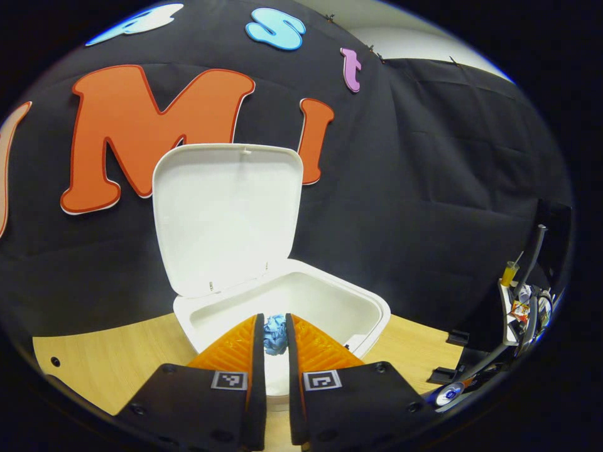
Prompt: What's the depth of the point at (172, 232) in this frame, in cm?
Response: 16.7 cm.

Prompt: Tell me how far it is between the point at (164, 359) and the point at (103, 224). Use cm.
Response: 36.3 cm.

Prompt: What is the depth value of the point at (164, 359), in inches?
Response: 10.9 in.

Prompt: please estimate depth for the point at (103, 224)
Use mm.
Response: 217 mm.

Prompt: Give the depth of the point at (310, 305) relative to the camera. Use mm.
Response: 297 mm.

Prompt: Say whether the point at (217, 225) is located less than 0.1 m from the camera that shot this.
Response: Nope.

